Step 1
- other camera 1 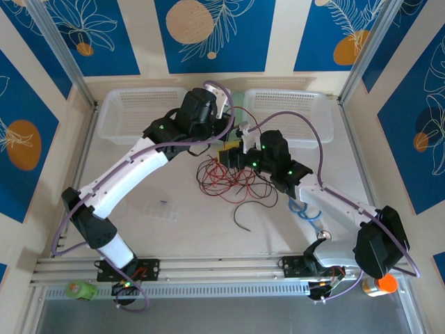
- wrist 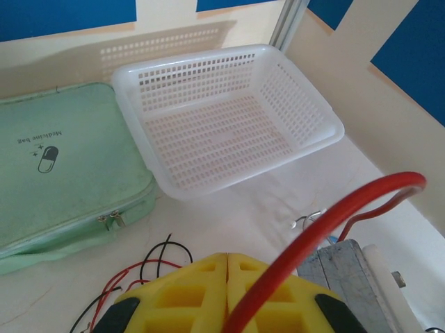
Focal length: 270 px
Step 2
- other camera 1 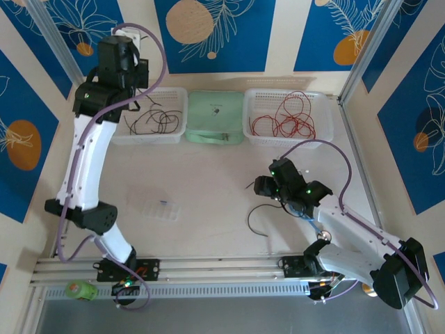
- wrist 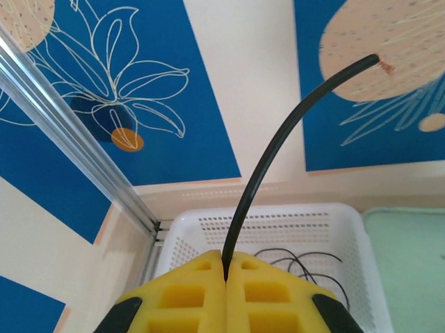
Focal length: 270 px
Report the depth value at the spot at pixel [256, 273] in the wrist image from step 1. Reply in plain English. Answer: It's roughly 7.5 centimetres from the lens.
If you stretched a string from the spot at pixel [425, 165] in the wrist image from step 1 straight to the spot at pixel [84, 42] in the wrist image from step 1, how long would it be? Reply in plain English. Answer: About 71.1 centimetres.
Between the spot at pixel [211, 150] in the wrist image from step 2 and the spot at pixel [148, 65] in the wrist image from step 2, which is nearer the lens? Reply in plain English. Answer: I'd say the spot at pixel [148, 65] in the wrist image from step 2.
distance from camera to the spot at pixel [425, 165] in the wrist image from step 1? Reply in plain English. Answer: It's roughly 57.7 centimetres from the lens.
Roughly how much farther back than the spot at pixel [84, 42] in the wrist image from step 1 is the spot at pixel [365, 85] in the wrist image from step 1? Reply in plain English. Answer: The spot at pixel [365, 85] in the wrist image from step 1 is 15.5 centimetres farther back.
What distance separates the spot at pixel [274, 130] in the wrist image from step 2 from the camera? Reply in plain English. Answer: Close to 44.9 centimetres.
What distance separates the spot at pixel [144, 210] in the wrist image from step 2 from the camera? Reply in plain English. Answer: Close to 66.5 centimetres.
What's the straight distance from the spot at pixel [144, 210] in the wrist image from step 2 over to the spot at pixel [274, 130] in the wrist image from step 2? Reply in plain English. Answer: approx 38.8 centimetres
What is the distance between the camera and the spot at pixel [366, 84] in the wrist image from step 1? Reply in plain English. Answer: I'd estimate 61.5 centimetres.
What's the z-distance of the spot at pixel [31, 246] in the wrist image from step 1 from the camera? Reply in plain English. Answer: Approximately 31.1 centimetres.
